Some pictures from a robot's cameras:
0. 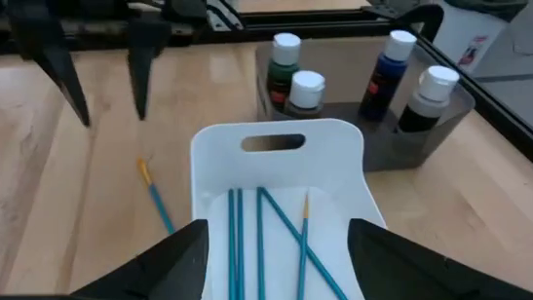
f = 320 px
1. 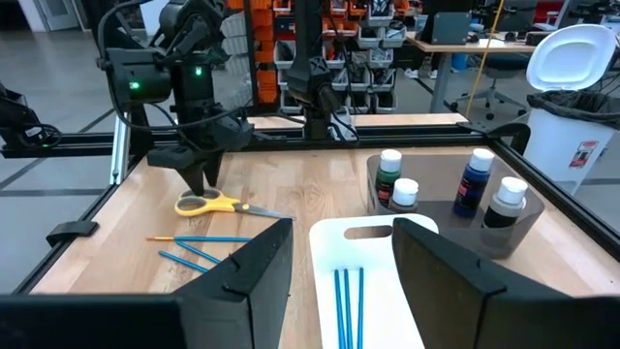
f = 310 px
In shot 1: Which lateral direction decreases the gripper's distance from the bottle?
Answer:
right
